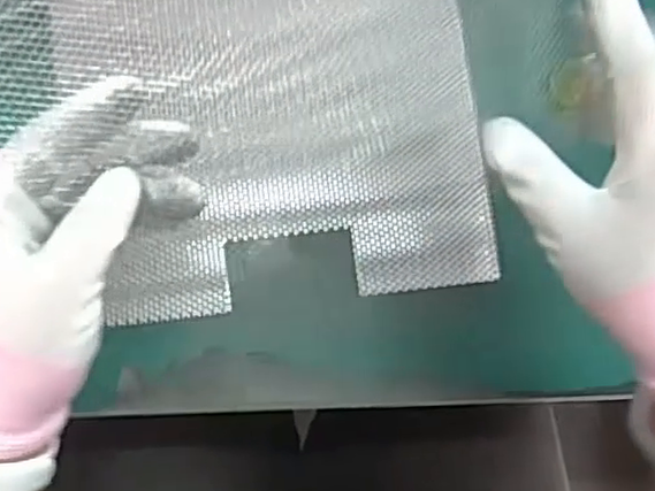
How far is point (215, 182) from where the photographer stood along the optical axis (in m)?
0.465

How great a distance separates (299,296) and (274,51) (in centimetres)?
15.2

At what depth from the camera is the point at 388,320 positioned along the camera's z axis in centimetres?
46.4

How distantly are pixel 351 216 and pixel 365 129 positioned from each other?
5.8 cm

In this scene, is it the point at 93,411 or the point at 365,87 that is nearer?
the point at 93,411

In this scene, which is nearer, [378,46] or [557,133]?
[557,133]

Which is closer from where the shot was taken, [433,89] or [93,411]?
[93,411]

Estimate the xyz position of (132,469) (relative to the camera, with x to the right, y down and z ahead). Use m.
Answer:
(-0.143, 0.165, 0.578)

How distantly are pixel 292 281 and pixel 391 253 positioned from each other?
0.062 meters

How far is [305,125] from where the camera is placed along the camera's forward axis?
485 millimetres

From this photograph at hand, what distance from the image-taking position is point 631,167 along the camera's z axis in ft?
1.004

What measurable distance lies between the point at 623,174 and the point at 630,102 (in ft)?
0.093

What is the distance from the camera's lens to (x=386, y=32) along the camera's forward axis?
19.46 inches

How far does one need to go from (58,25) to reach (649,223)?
0.235m

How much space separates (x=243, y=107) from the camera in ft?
1.558

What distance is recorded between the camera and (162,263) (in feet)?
1.486

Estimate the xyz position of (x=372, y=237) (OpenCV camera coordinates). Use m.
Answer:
(0.027, -0.005, 0.473)

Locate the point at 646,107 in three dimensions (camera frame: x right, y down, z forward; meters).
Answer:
(0.120, -0.052, 0.295)

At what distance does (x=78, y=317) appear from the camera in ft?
0.991

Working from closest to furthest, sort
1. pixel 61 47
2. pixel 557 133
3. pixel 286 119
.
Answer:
1. pixel 61 47
2. pixel 557 133
3. pixel 286 119

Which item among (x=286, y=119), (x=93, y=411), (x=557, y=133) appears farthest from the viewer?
(x=286, y=119)

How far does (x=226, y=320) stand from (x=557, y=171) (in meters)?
0.216

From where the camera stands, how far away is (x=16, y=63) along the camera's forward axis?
289mm
